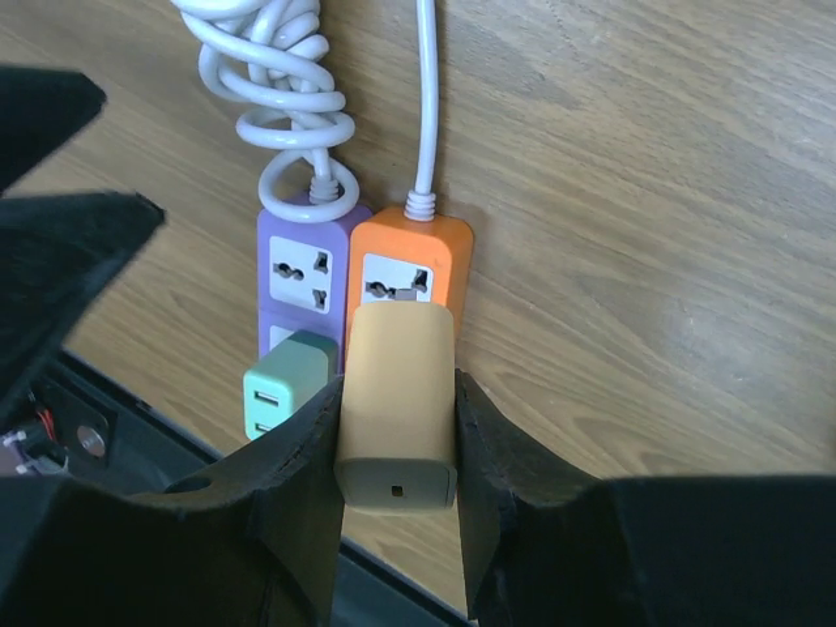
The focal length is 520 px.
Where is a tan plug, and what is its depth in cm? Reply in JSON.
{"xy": [396, 450], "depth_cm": 11.1}
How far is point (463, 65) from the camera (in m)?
0.216
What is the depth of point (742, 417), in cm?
23.1
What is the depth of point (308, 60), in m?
0.210
